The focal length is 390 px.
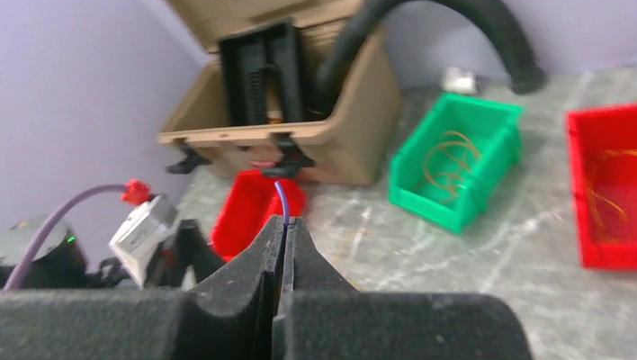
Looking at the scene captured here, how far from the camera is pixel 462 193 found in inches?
19.35

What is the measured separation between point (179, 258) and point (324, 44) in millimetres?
475

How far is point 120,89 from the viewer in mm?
841

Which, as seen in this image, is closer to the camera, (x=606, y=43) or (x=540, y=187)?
(x=540, y=187)

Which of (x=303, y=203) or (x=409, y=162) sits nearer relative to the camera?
(x=409, y=162)

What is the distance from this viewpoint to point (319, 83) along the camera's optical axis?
2.314 feet

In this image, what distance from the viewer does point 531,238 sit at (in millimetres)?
494

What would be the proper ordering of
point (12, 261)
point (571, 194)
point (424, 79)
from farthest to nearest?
1. point (424, 79)
2. point (571, 194)
3. point (12, 261)

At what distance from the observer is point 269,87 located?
29.70 inches

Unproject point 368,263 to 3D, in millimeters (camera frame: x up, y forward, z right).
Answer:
(-123, 584, 73)

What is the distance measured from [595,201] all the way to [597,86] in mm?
196

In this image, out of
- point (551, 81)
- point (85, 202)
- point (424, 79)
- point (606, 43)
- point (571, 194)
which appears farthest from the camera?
point (85, 202)

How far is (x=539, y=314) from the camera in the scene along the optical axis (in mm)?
442

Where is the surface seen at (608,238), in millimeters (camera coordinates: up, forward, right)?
(-66, 452, 327)

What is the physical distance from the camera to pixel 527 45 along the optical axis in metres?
0.58

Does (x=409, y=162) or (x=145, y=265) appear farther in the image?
(x=409, y=162)

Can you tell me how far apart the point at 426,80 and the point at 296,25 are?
10.39 inches

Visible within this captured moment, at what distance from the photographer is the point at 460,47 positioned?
656 millimetres

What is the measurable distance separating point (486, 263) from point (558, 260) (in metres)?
0.08

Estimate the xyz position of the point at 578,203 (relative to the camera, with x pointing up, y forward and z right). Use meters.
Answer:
(-0.025, 0.416, 0.271)

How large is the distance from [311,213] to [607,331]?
0.43 meters

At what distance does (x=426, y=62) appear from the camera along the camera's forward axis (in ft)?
2.33

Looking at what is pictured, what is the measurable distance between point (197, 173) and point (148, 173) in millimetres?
117
